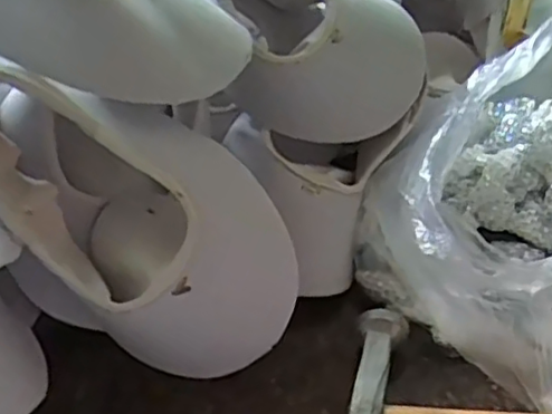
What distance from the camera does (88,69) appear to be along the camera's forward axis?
1.128 ft

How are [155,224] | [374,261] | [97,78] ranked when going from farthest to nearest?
[374,261], [155,224], [97,78]

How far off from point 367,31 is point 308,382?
0.216m

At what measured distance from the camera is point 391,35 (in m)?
0.450

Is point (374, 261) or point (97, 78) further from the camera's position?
point (374, 261)

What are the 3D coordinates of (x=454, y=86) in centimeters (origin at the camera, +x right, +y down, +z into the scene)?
(13.1, -8.8, 51.4)

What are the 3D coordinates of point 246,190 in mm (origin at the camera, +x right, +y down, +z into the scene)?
(-15, -8, 374)

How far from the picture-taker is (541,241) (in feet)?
1.446

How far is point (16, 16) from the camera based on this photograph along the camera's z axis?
0.332 m

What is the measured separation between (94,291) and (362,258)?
0.156m

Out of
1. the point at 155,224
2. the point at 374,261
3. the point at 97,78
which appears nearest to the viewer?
the point at 97,78

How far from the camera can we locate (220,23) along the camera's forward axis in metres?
0.379

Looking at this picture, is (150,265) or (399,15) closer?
(150,265)

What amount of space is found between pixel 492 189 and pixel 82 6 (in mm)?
256

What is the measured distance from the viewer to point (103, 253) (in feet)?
1.260

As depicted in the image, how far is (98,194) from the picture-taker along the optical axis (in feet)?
1.308

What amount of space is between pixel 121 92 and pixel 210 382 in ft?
0.519

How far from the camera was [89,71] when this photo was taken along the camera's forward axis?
34.4 cm

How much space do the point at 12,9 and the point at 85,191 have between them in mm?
103

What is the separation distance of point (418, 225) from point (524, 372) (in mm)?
96

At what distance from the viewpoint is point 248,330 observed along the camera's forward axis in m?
0.377

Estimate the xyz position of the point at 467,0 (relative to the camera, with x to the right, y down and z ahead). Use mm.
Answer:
(152, -163, 554)

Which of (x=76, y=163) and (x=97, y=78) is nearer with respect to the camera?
(x=97, y=78)
